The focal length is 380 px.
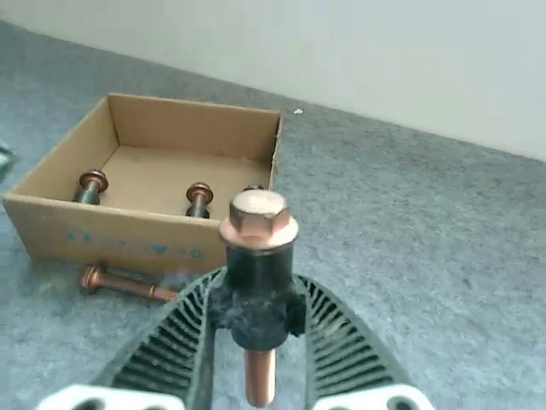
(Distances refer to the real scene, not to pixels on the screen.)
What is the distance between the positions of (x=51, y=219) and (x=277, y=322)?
0.187 meters

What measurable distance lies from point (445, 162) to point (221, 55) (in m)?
0.302

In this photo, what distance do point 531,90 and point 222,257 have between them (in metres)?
0.352

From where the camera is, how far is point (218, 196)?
0.322 m

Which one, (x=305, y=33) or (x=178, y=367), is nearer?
(x=178, y=367)

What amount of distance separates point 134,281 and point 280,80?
1.067 feet

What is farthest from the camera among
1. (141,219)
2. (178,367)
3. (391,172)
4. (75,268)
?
(391,172)

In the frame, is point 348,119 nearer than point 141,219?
No

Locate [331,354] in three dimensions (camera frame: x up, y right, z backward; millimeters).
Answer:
(-34, 11, -88)

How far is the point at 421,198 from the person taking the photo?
345mm

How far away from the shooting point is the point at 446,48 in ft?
1.285

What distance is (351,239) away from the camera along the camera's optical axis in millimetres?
298

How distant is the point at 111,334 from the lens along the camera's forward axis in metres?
0.223

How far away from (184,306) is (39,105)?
0.423 metres

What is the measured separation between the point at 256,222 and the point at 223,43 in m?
0.444

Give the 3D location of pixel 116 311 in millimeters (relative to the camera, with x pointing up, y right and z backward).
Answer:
(-64, -101, -235)

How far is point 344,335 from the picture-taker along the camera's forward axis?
0.093 m

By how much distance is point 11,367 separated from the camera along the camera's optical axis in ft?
0.666

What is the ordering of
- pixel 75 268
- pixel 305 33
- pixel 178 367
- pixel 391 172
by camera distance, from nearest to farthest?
pixel 178 367 → pixel 75 268 → pixel 391 172 → pixel 305 33

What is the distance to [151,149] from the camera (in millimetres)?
364

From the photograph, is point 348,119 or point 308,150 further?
point 348,119

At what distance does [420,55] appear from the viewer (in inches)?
15.95

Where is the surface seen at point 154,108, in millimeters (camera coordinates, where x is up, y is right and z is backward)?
(85, -113, -341)
